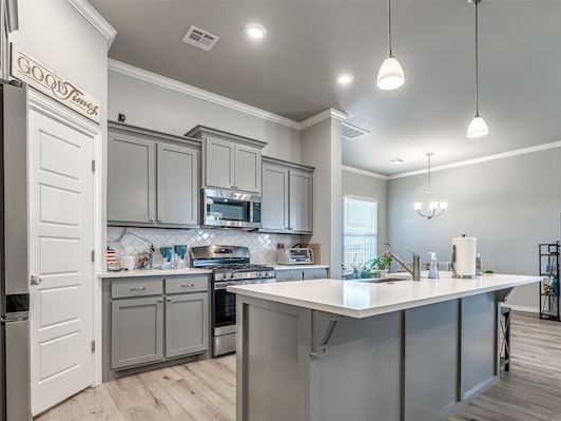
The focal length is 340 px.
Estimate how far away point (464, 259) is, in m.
2.686
